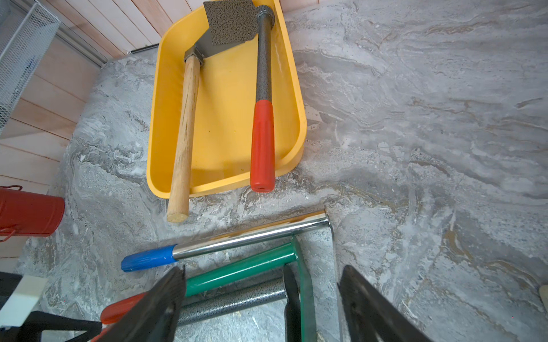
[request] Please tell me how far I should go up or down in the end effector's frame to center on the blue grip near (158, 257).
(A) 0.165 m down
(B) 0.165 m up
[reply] (A)
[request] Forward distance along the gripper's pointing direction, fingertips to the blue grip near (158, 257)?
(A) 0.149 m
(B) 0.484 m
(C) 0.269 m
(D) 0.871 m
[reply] (A)
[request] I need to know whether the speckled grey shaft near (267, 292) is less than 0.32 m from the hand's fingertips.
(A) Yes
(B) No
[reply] (A)
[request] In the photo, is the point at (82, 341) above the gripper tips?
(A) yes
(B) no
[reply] (B)
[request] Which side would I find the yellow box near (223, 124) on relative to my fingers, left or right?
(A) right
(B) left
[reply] (B)
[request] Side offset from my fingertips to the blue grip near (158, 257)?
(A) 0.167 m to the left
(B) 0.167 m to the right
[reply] (A)
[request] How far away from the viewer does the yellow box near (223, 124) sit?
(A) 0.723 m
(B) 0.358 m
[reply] (B)
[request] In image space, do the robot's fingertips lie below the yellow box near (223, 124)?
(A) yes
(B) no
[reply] (A)
